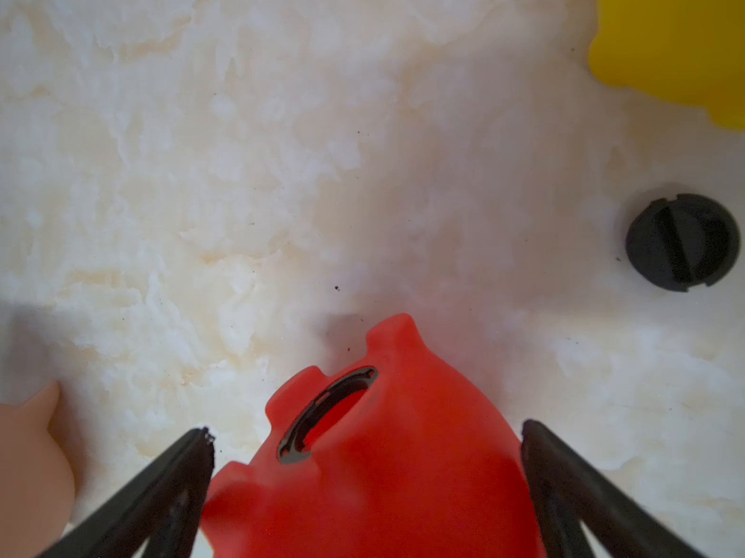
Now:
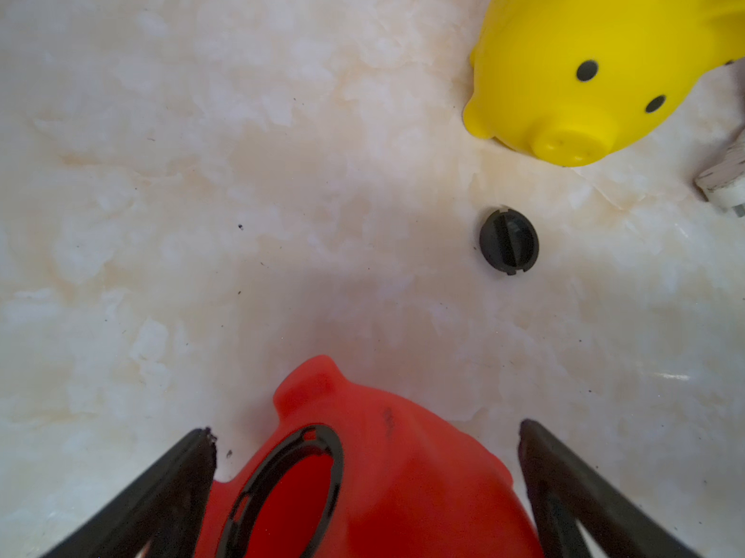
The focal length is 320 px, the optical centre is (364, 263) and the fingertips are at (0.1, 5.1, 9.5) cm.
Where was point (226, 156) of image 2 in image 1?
[310, 220]
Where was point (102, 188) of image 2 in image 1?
[233, 277]
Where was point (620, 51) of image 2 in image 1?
out of view
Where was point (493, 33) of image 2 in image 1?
out of view
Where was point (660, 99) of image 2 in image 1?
out of view
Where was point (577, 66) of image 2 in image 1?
out of view
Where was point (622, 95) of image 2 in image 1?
out of view
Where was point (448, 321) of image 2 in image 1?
[580, 358]
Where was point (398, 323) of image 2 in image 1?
[512, 366]
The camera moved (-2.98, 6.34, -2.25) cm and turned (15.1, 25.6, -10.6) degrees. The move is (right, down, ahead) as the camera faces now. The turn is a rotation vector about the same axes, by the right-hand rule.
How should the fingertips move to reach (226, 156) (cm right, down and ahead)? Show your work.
Same point in image 1: (310, 220)
Lens distortion: small
With the camera's turn undone = (310, 220) rotated by (-15.1, -25.6, 10.6) degrees = (142, 279)
Disparity in y = 279 − 156 = 123 px
Pixels from centre = 279 − 263 = 16 px
Depth = (focal length × move down − pixels from centre × move ahead) ÷ disparity = (320 × 6.34 − 16 × (-2.25)) ÷ 123 = (2028.8 − (-36)) ÷ 123 = 2064.8 ÷ 123 = 16.8 cm
Right of the camera ≈ -7.3 cm
Down from the camera ≈ -5.3 cm
Offset = (right, down, depth) − fingertips = (-7.3, -5.3, 16.8) − (0.1, 5.1, 9.5) = (-7.4, -10.4, 7.3) cm
Would the fingertips close on that exact spot? no
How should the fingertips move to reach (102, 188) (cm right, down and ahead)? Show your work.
Same point in image 1: (233, 277)
Lens distortion: small
With the camera's turn undone = (233, 277) rotated by (-15.1, -25.6, 10.6) degrees = (-13, 335)
Disparity in y = 335 − 188 = 147 px
Pixels from centre = 335 − 263 = 72 px
Depth = (focal length × move down − pixels from centre × move ahead) ÷ disparity = (320 × 6.34 − 72 × (-2.25)) ÷ 147 = (2028.8 − (-162)) ÷ 147 = 2190.8 ÷ 147 = 14.9 cm
Right of the camera ≈ -12.2 cm
Down from the camera ≈ -3.2 cm
Offset = (right, down, depth) − fingertips = (-12.2, -3.2, 14.9) − (0.1, 5.1, 9.5) = (-12.3, -8.3, 5.4) cm
Would the fingertips close on that exact spot? no
